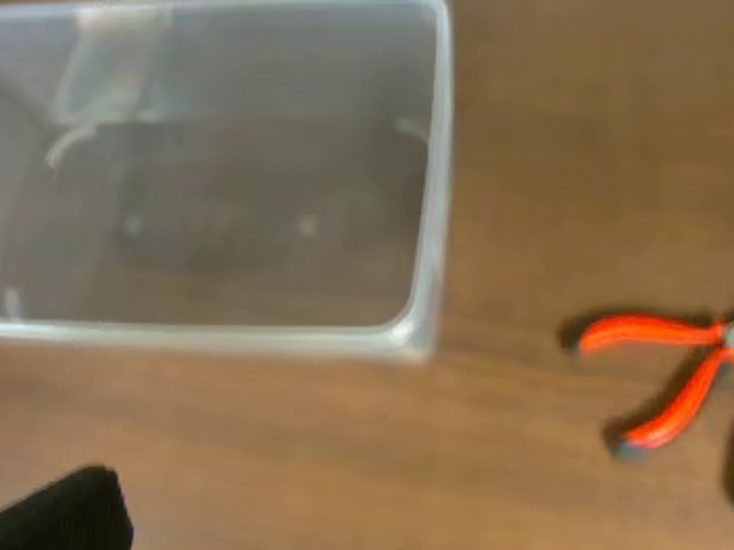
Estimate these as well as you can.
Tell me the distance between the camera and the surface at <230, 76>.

44.9 cm

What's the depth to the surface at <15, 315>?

46.3 cm

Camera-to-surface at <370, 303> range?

40.0 cm

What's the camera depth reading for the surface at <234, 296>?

42.5 cm

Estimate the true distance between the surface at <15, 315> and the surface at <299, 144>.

21.2 cm

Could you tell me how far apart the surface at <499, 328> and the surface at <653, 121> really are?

15.8 cm

